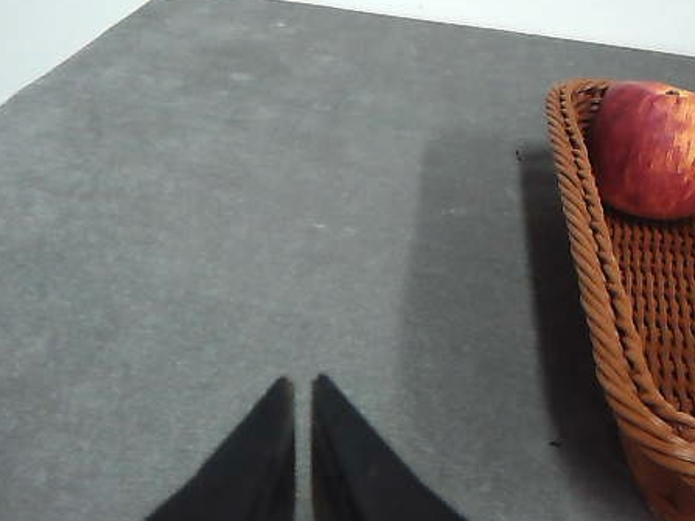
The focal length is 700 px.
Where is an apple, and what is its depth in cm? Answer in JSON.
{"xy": [660, 137], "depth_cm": 35.2}
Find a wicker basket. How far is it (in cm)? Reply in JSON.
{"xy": [684, 316], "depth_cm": 32.1}
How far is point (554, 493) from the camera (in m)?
0.25
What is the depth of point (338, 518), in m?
0.09
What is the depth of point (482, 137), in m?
0.49
